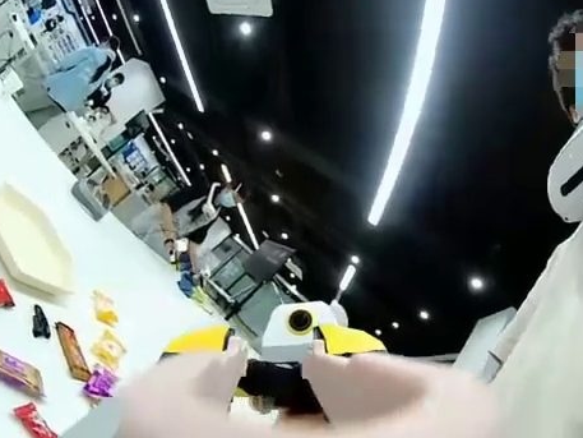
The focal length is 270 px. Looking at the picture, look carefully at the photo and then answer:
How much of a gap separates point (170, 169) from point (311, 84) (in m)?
4.026

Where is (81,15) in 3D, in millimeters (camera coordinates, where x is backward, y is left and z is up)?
(-3098, 4393, 4253)

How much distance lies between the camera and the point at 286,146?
3450 mm

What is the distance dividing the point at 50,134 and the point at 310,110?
275.4 centimetres

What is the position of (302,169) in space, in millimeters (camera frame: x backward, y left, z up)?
(-3603, -159, 669)

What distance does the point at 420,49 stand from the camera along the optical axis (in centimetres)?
122.0

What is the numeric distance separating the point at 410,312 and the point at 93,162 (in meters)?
5.761

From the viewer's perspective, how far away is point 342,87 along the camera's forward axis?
2.184 meters

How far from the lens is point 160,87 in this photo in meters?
4.756

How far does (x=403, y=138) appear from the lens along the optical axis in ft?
6.062

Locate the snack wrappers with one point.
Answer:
(7, 365)

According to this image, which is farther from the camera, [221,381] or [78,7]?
[78,7]

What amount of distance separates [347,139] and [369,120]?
403 millimetres

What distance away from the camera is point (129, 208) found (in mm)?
4153

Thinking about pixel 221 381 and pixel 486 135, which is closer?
pixel 221 381

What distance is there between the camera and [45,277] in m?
0.278

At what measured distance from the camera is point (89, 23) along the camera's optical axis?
3368 millimetres

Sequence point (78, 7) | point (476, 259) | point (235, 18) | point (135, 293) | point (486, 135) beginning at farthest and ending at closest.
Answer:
1. point (78, 7)
2. point (476, 259)
3. point (235, 18)
4. point (486, 135)
5. point (135, 293)
